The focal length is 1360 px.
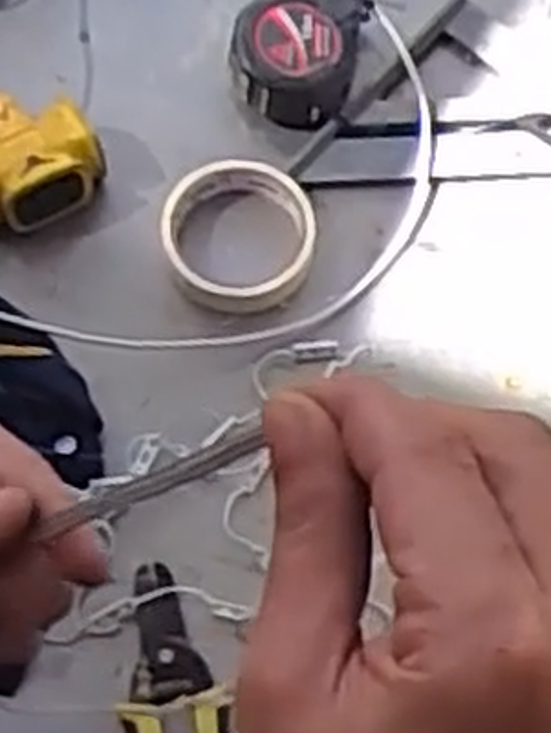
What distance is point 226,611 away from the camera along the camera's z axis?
0.743m

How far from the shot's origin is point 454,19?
2.924 ft

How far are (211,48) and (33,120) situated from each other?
12.9 centimetres

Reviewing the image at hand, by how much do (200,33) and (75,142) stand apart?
131 millimetres

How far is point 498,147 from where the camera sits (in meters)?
0.869

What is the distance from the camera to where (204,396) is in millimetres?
778

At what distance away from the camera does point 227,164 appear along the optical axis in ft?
2.785

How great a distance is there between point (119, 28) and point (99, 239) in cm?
16.3

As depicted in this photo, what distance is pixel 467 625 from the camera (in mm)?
230

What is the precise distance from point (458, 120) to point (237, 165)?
0.148m

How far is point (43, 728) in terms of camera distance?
2.330ft

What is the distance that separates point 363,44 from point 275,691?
69.0 cm

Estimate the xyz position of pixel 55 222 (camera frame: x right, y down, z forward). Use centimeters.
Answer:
(-13.4, -8.7, 83.1)

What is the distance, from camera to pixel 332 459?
26.6 cm

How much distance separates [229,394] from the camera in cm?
78.0

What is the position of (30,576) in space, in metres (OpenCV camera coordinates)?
(-0.070, 0.060, 0.386)

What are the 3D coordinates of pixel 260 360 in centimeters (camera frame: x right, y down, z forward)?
(-0.8, -0.4, 78.9)

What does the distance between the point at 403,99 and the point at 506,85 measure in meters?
0.067
